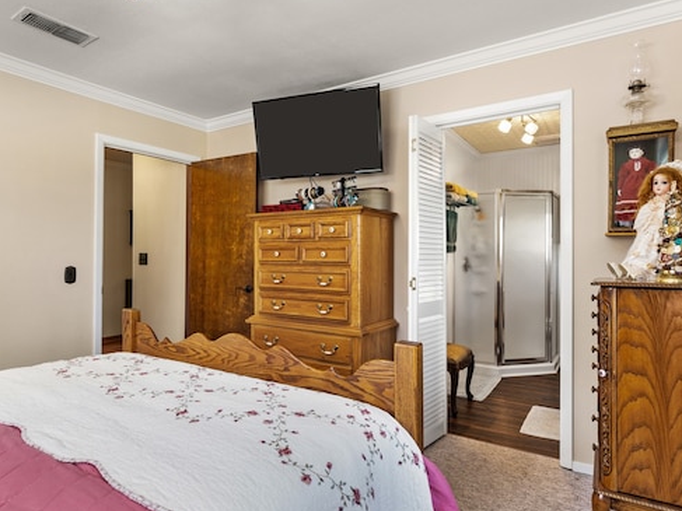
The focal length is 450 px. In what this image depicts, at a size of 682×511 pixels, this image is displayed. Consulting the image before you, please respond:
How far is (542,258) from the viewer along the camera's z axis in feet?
16.2

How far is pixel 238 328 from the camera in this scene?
12.4 feet

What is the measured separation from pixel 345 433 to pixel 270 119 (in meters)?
2.59

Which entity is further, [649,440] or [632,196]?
[632,196]

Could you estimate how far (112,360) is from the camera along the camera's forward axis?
6.58ft

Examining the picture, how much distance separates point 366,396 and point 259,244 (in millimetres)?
1808

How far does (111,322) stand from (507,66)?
5420 mm

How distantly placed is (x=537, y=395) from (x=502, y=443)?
127 centimetres

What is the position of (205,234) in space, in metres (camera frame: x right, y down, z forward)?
(-1.22, -0.19, 4.05)

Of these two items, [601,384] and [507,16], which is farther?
[507,16]

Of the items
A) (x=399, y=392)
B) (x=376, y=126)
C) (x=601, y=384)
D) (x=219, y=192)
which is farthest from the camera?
(x=219, y=192)

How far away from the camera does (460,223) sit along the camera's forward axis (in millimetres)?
5130

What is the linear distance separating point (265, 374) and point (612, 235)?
6.15 ft

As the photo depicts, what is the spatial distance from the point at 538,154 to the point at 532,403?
9.27 ft

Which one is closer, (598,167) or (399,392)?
(399,392)

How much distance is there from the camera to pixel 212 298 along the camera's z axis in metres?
3.97

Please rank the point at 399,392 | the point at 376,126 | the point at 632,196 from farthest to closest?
the point at 376,126 → the point at 632,196 → the point at 399,392

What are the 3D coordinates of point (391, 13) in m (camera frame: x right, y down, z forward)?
(0.26, -1.26, 2.34)

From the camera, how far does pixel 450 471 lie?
2599 millimetres

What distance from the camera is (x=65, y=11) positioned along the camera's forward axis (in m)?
2.30

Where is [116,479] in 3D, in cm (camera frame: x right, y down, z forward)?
(-48, 48, 97)

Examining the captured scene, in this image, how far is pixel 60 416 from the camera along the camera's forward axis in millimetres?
1327

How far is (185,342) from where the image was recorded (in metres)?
2.13
